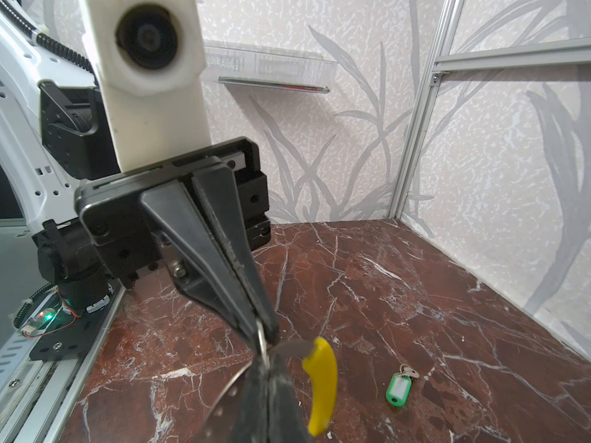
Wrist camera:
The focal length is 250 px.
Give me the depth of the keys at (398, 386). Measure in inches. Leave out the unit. 13.2
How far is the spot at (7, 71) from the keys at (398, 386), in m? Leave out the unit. 0.536
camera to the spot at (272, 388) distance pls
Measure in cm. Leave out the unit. 7.4
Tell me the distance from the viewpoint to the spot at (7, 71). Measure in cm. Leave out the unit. 20.4
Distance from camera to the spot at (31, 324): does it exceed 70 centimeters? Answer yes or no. no
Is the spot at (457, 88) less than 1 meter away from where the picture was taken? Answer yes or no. yes
